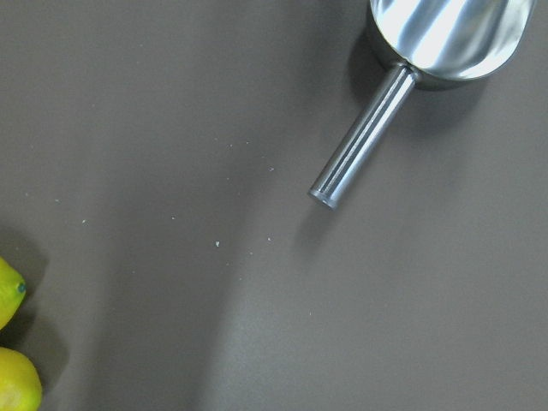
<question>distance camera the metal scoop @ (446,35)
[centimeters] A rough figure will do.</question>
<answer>Approximately 25 centimeters</answer>
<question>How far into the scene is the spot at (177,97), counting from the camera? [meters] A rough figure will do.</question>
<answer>Approximately 0.28 meters</answer>
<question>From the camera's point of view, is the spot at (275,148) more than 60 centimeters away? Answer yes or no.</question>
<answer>No</answer>
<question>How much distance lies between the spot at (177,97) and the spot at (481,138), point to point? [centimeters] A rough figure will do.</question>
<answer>Approximately 21 centimeters</answer>
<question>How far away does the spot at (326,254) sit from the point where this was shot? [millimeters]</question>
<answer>Approximately 282 millimeters</answer>
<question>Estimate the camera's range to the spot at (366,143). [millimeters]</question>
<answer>Approximately 226 millimeters</answer>
